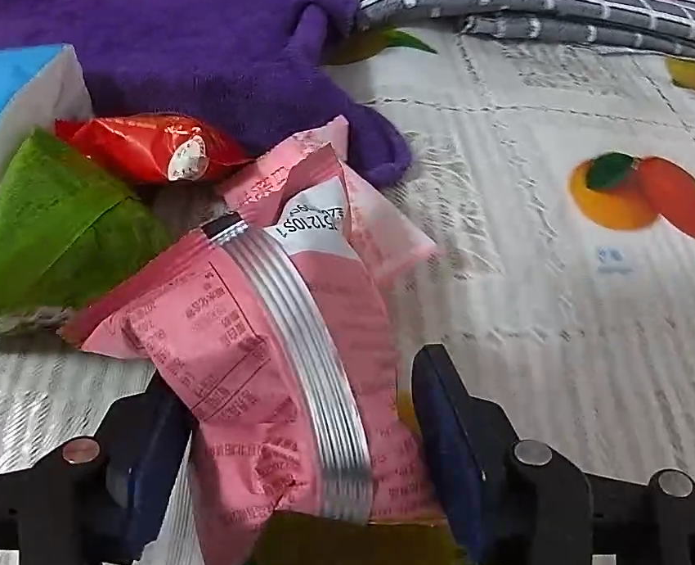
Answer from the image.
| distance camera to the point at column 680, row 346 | 146 millimeters |
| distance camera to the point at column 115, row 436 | 79 millimeters |
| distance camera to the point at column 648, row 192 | 190 millimeters |
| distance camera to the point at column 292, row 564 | 109 millimeters |
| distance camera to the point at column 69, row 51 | 155 millimeters |
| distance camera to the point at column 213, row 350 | 91 millimeters |
